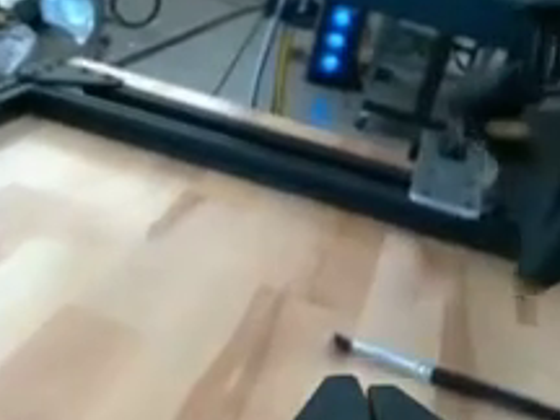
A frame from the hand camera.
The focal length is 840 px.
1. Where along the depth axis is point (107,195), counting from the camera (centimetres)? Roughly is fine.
Around 51 cm.
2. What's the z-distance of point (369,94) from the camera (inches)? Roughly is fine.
Roughly 142 in from the viewpoint.
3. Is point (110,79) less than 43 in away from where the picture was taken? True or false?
True.
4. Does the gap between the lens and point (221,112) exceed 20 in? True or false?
True.
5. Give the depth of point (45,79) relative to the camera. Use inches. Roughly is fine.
Looks like 25 in.
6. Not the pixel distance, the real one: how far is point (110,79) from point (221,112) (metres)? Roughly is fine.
Straight line: 0.09 m.
